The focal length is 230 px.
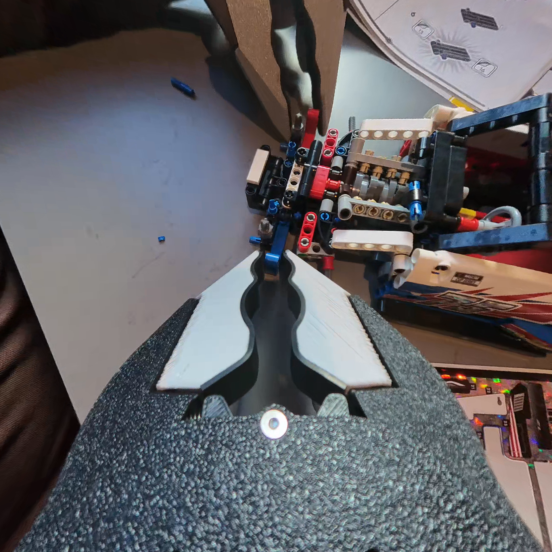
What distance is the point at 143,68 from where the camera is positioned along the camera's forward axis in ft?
0.674

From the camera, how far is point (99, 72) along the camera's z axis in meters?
0.205

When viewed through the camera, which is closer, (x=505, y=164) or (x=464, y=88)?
(x=505, y=164)

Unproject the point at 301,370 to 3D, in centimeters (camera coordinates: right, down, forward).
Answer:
(0.8, 2.9, 7.2)

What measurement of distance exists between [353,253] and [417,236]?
4.3 cm

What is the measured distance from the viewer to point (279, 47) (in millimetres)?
209

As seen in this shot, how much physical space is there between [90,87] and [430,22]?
1.001 feet

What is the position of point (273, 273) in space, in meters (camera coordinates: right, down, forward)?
(-0.001, -0.002, 0.149)

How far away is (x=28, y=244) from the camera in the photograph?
6.56 inches

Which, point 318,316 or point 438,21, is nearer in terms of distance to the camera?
point 318,316

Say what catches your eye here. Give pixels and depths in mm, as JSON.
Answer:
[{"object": "shiny sticker sheet", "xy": [492, 418], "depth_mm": 132}, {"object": "brown sleeve", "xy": [30, 388], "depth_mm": 174}, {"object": "matching blue liftarm", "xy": [277, 239], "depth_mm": 147}]

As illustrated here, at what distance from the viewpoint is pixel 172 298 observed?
0.155 metres

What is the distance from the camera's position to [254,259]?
121 mm

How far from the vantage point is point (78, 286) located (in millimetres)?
158

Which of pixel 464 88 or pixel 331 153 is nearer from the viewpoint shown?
pixel 331 153

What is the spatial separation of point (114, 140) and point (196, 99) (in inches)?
2.97

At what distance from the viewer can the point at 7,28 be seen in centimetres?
19.8

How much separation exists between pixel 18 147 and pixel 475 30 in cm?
40.3
